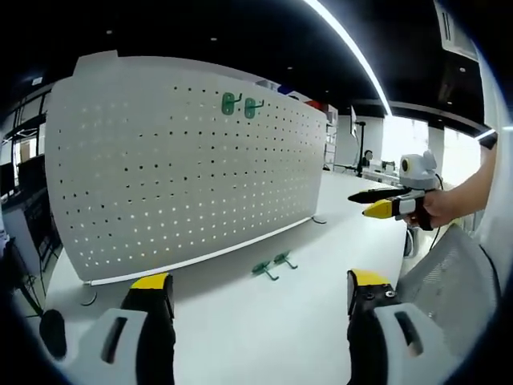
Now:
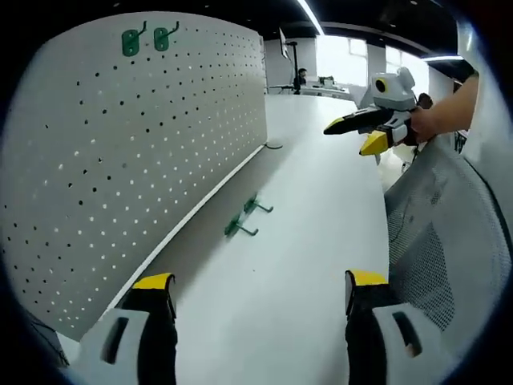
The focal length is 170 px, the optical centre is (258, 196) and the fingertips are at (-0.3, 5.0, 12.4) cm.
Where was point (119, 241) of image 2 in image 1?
[169, 237]
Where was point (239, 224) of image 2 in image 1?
[266, 269]
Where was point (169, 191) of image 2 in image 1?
[223, 224]
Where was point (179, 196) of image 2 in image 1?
[228, 231]
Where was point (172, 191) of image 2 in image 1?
[225, 225]
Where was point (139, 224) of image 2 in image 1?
[191, 235]
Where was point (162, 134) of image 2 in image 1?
[234, 181]
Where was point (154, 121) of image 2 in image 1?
[231, 170]
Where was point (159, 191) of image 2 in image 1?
[216, 220]
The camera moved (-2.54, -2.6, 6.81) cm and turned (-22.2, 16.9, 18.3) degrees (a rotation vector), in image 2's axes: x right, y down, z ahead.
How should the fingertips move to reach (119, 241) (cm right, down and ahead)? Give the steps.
Same point in image 1: (169, 237)
Lens distortion: too large to triangulate
Depth by eye ≈ 17.2 cm
Right of the camera ≈ -19.6 cm
Down from the camera ≈ 6.4 cm
Offset = (right, down, depth) - fingertips = (-19.6, 6.4, 17.2) - (-0.3, 5.0, 12.4) = (-19.3, 1.4, 4.8) cm
Between the fingers? no
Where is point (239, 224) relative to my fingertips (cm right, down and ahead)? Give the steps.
Same point in image 1: (266, 269)
Lens distortion: too large to triangulate
Depth by eye ≈ 28.4 cm
Right of the camera = (x - centre x) · depth / focal length = (239 - 258) · 28.4 / 170 = -3.2 cm
Down from the camera = (y - centre y) · depth / focal length = (224 - 196) · 28.4 / 170 = 4.7 cm
Offset = (right, down, depth) - fingertips = (-3.2, 4.7, 28.4) - (-0.3, 5.0, 12.4) = (-2.9, -0.3, 16.0) cm
Between the fingers? no
